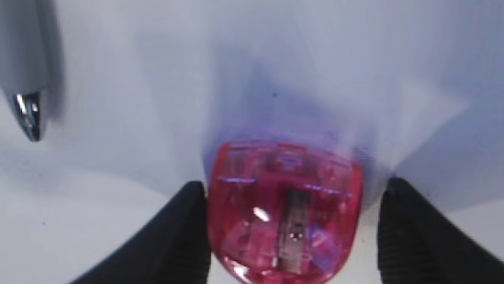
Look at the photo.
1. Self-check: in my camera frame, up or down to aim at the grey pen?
up
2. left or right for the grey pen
left
